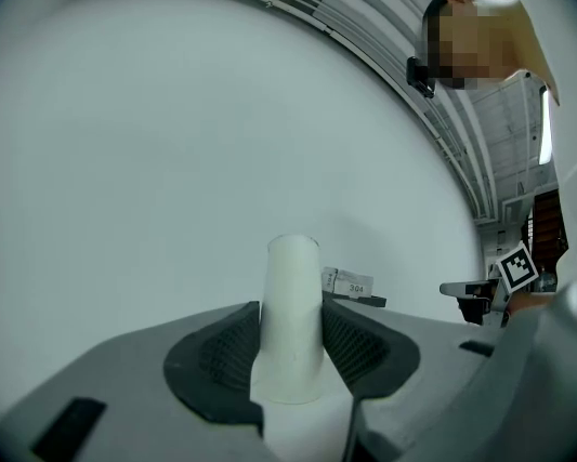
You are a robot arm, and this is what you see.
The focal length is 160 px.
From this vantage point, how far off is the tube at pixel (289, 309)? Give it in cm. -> 10.8cm
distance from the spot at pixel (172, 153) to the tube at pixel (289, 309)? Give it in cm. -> 34.7cm
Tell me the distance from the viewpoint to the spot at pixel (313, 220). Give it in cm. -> 38.0cm
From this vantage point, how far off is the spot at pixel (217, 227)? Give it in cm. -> 28.8cm
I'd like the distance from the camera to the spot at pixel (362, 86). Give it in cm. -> 67.5cm
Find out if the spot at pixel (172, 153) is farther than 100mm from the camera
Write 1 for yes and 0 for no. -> 1
